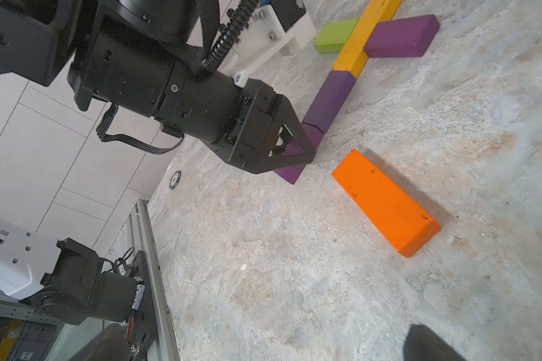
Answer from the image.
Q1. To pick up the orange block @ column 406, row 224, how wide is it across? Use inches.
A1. Maybe 1.1 inches.

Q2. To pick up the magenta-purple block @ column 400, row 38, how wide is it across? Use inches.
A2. Maybe 1.4 inches.

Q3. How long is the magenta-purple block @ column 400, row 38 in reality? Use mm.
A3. It's about 61 millimeters long.

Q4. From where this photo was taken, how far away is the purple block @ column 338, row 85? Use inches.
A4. It's 11.6 inches away.

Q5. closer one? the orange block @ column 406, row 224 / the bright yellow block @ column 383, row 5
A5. Going with the orange block.

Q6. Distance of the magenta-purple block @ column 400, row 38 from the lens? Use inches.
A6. Around 10.0 inches.

